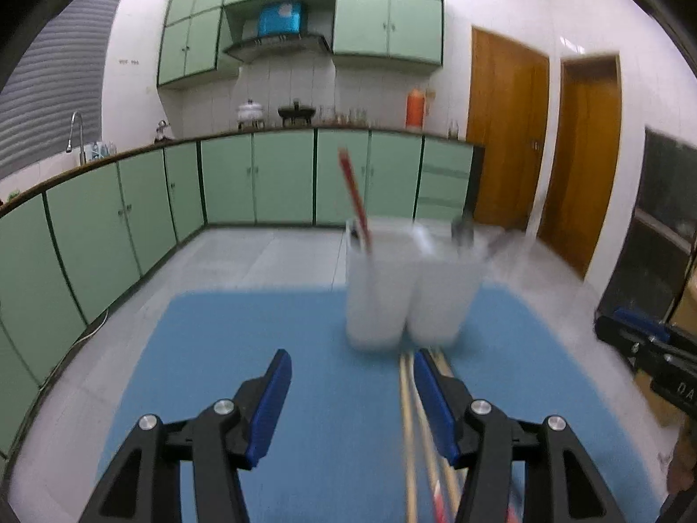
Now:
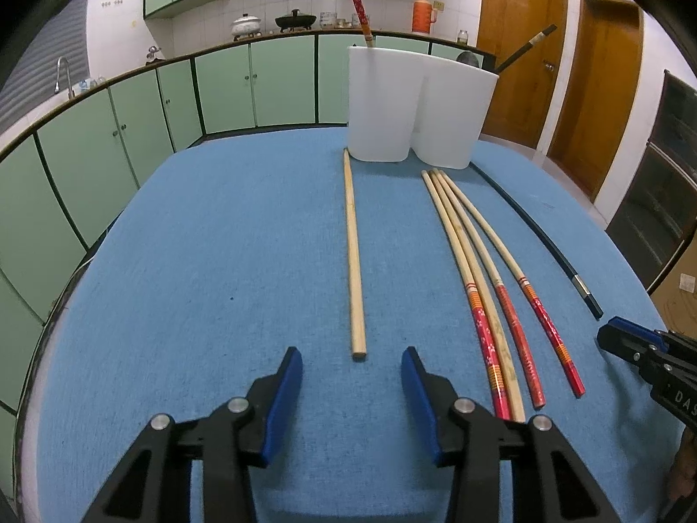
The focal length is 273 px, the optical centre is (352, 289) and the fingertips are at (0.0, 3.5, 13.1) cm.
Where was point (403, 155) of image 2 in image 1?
[397, 341]
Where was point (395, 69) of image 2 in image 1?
[391, 275]
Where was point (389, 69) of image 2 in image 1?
[386, 275]
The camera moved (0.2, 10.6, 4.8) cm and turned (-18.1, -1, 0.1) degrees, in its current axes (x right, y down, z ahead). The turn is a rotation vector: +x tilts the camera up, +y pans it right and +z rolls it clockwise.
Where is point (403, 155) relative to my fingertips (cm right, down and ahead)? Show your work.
Match in image 1: (397, 341)
Lens distortion: too large to triangulate
Depth by eye ≈ 26.3 cm
Right of the camera ≈ 5.4 cm
Down from the camera ≈ -14.3 cm
From the fingertips = (right, down, depth) − fingertips = (5.4, -14.3, 26.3) − (0.0, 3.5, 13.1) = (5.4, -17.8, 13.2) cm
Would closing now pinch that exact spot? no
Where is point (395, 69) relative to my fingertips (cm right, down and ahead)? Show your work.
Match in image 1: (391, 275)
Lens distortion: too large to triangulate
Depth by eye ≈ 17.9 cm
Right of the camera ≈ 3.7 cm
Down from the camera ≈ -19.4 cm
From the fingertips = (right, down, depth) − fingertips = (3.7, -19.4, 17.9) − (0.0, 3.5, 13.1) = (3.7, -22.9, 4.8) cm
Would closing now pinch that exact spot? no
